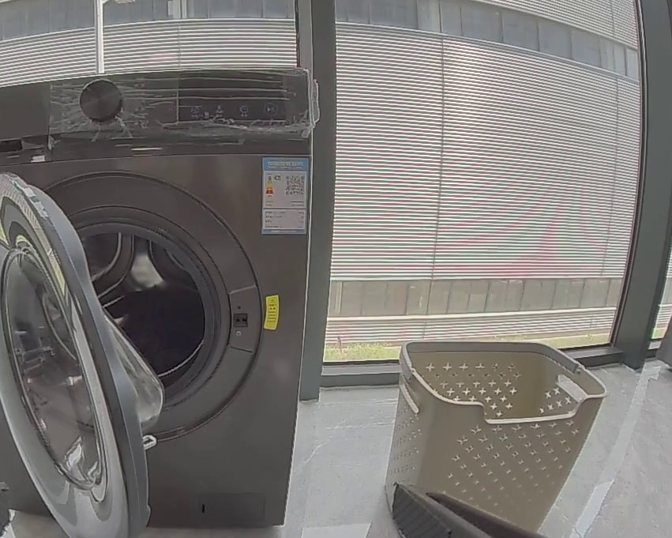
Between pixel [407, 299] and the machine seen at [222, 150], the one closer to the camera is the machine seen at [222, 150].
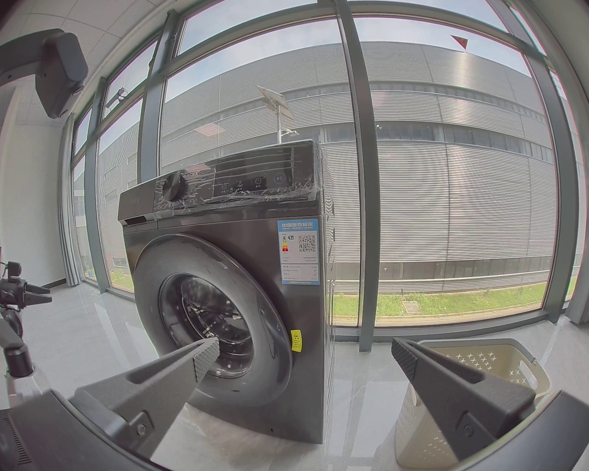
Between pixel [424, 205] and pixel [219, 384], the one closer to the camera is pixel [219, 384].
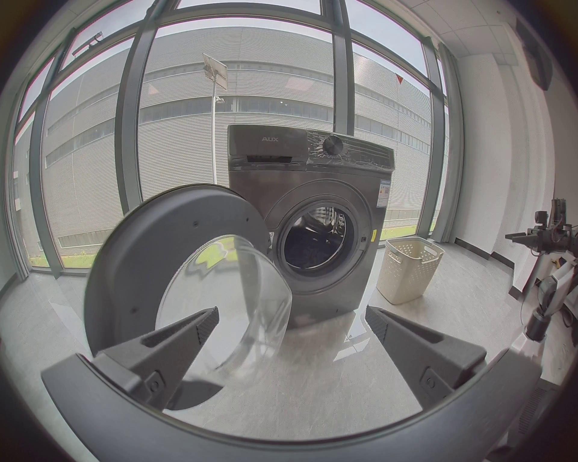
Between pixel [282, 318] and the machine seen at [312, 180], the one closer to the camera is pixel [282, 318].
